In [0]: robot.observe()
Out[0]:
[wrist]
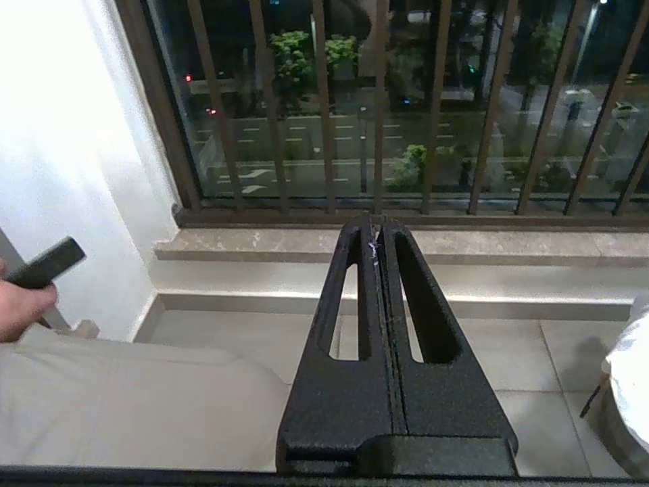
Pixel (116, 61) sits 97 centimeters from the camera.
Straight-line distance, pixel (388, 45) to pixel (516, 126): 36 centimeters.
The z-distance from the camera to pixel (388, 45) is 94 centimeters.
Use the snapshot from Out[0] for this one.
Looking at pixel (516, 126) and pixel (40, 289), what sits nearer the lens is pixel (40, 289).
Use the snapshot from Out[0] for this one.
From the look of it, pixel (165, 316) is 140 centimeters from the camera.
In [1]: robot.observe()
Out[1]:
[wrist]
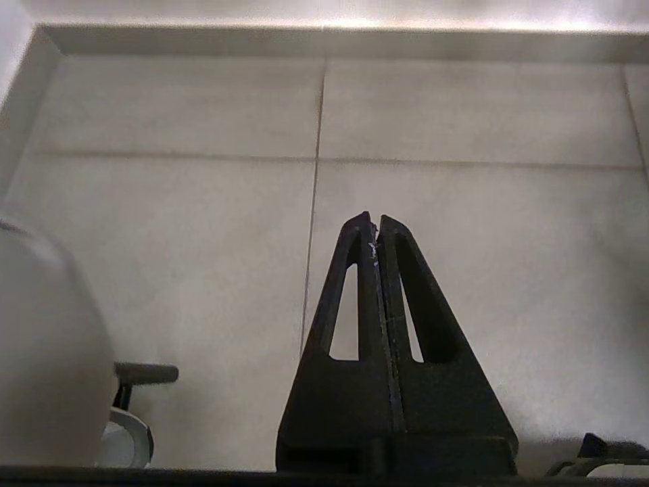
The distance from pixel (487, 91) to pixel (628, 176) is 30 centimeters.
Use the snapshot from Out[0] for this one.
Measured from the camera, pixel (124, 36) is 98 centimeters away.
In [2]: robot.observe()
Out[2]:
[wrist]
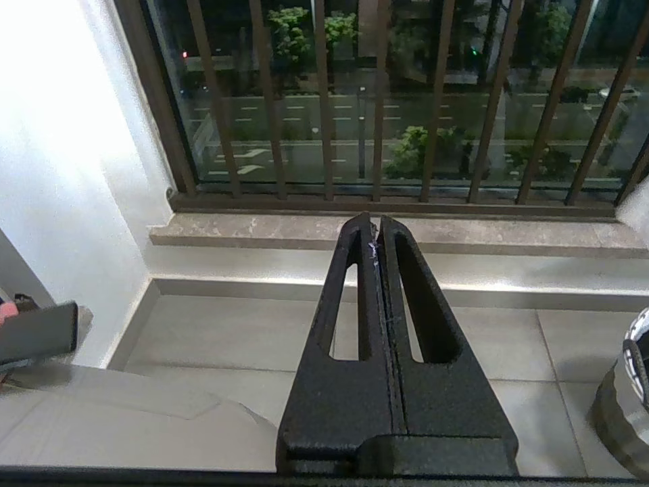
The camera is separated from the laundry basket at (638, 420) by 80 centimeters.
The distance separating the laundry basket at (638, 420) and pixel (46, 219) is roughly 125 centimeters.
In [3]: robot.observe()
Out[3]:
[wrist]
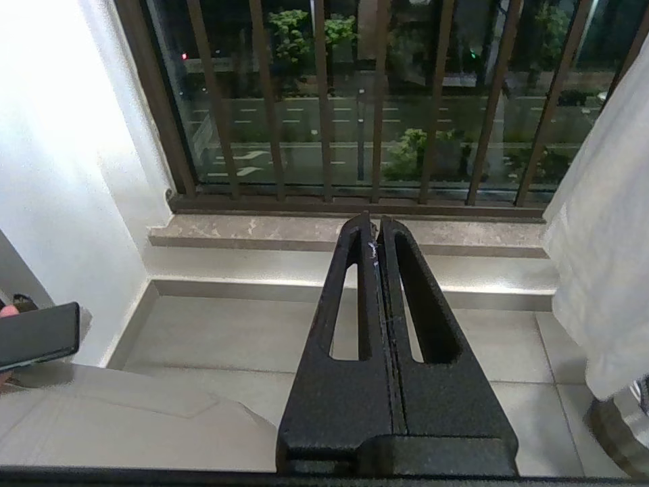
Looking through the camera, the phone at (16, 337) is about 38 centimeters away.
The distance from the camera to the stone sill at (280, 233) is 119 centimeters.
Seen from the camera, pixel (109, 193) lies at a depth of 115 centimeters.
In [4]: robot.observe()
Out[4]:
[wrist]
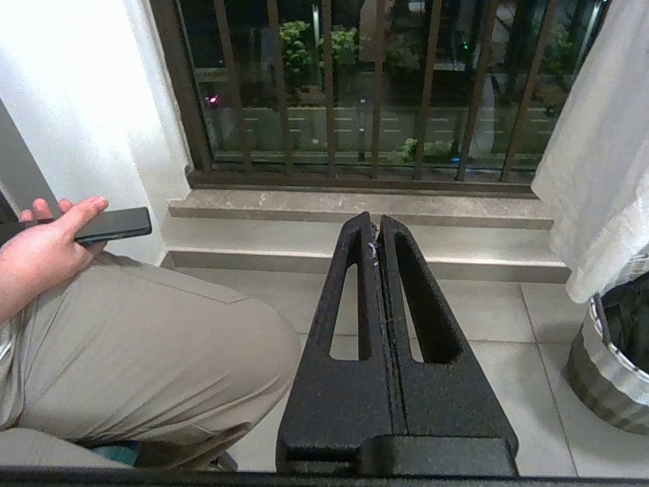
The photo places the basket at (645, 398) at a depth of 87 centimeters.
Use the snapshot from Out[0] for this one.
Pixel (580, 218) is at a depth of 113 centimeters.
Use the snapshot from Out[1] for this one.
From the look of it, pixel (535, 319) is 69 centimeters from the camera.
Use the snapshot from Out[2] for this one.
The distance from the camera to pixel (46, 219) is 95 centimeters.
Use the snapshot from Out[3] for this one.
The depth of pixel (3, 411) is 38 centimeters.
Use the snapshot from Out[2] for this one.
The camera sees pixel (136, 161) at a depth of 108 centimeters.
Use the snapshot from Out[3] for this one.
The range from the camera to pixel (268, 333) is 129 centimeters.
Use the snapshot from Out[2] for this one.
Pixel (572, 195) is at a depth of 111 centimeters.
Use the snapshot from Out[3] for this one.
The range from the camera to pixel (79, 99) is 97 centimeters.
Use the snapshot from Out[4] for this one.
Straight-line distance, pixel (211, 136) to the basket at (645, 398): 128 centimeters.
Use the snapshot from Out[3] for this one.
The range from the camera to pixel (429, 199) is 118 centimeters.
